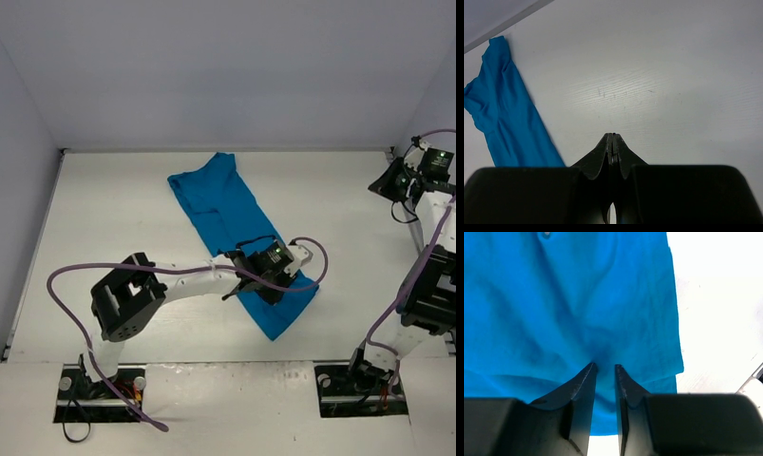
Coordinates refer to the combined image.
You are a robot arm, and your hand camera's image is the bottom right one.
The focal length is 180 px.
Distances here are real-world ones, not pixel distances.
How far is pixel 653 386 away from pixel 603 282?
0.359 feet

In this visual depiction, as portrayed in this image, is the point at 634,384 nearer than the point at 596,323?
Yes

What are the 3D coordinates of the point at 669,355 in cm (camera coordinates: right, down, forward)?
(5.4, 0.8, 16.9)

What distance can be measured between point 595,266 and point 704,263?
100mm

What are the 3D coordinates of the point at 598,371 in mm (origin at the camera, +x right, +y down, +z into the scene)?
(-11, 22, 163)

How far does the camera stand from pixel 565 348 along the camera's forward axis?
0.15 meters

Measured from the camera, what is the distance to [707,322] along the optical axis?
0.18 m

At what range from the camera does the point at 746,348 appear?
195 millimetres

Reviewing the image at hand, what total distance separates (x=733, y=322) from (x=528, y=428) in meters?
0.21

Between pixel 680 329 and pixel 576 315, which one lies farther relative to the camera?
pixel 680 329

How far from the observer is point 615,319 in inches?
5.90

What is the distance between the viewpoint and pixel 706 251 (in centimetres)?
15.9

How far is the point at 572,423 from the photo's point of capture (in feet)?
0.24

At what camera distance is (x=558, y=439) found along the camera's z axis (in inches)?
2.46

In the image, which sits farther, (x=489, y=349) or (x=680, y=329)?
(x=680, y=329)

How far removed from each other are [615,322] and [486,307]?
0.10m

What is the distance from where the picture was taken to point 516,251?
0.12 m
